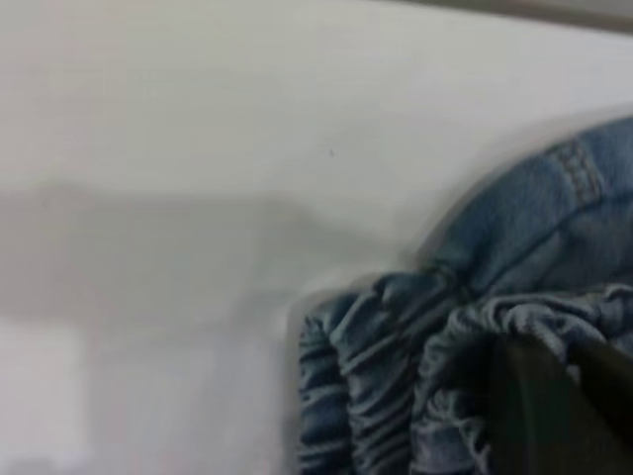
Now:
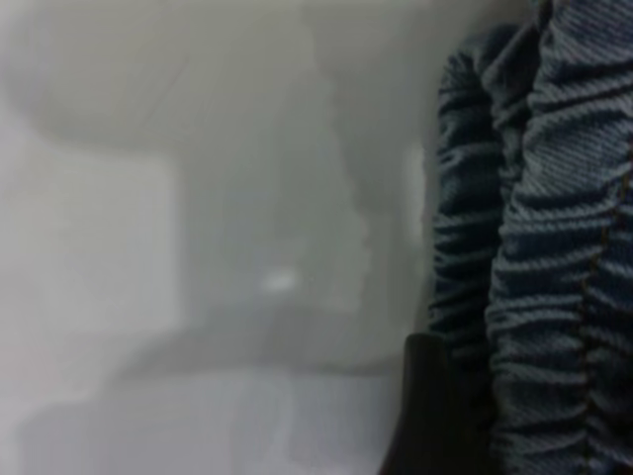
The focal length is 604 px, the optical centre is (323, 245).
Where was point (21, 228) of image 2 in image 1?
out of view
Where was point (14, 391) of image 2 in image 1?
out of view
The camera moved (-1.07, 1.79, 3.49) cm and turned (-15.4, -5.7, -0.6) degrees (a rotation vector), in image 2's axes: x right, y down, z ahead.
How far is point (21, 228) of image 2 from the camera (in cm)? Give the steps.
Match in image 1: out of view, so can't triangulate
Estimated depth ≈ 11.9 cm
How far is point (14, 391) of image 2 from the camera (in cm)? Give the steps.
Match in image 1: out of view, so can't triangulate
Estimated depth ≈ 12.4 cm
